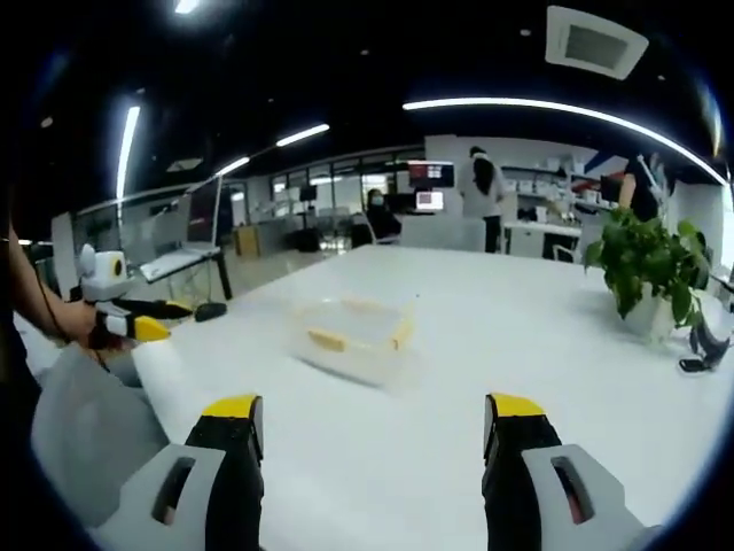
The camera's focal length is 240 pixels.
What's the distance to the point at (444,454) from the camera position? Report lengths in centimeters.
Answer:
20.5 centimeters
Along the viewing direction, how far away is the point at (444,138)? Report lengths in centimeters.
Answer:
491.3 centimeters
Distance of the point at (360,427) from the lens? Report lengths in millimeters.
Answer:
252 millimeters
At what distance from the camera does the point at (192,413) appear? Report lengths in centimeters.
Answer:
24.1 centimeters
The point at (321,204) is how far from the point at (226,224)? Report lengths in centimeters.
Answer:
239.8 centimeters
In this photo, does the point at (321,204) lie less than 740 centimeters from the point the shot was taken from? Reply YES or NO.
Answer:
YES
